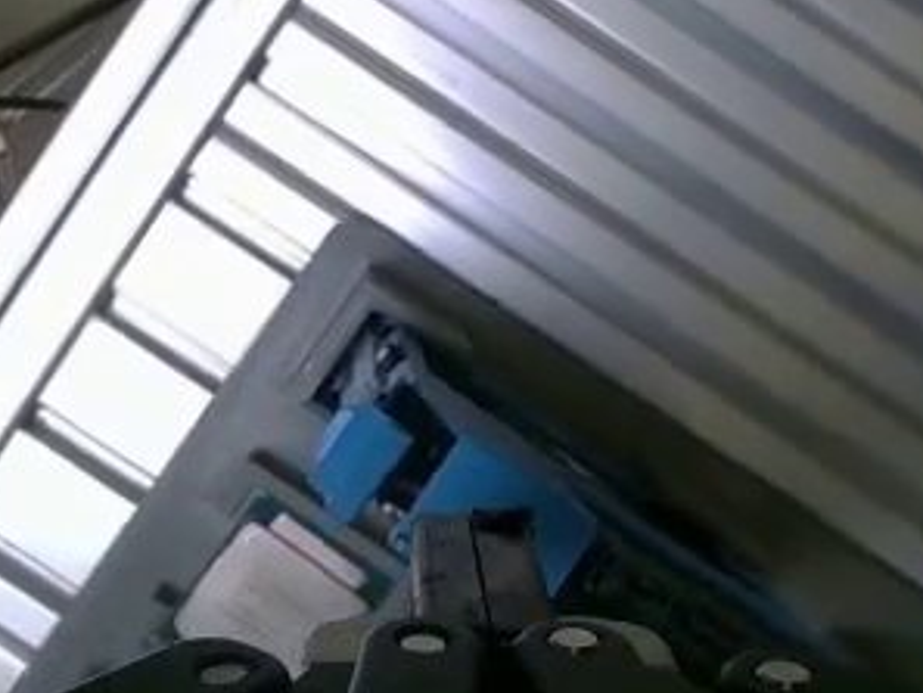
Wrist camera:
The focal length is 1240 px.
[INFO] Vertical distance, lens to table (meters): 0.35
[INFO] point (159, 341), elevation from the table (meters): 0.00
